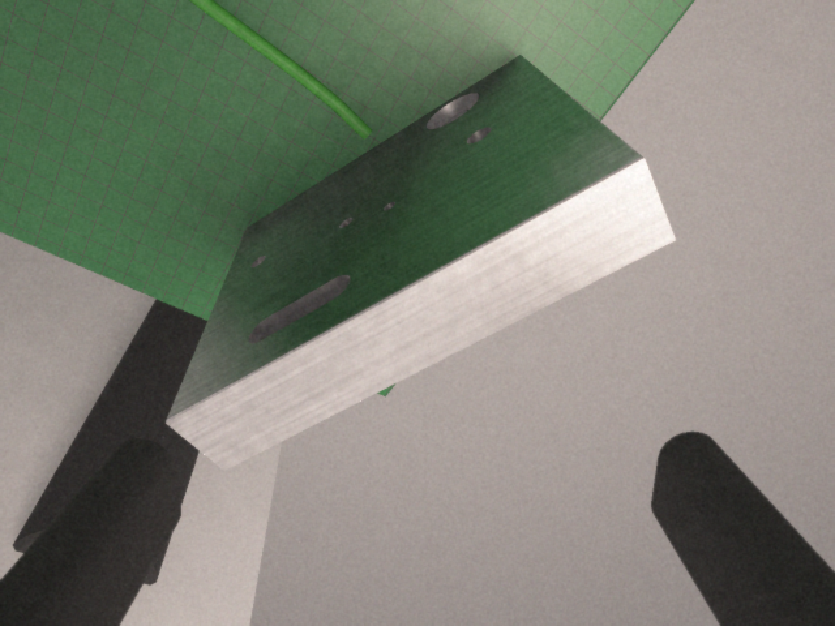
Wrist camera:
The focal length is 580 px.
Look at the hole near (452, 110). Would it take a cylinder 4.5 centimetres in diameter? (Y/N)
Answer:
N
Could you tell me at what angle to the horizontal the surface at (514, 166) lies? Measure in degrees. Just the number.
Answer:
90
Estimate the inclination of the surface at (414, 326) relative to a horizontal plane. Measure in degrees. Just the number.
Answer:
0
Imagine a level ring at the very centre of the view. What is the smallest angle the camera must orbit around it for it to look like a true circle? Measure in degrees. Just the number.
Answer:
34
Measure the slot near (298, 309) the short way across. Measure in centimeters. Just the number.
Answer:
1.2
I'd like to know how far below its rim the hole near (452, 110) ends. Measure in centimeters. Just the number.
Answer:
0.6
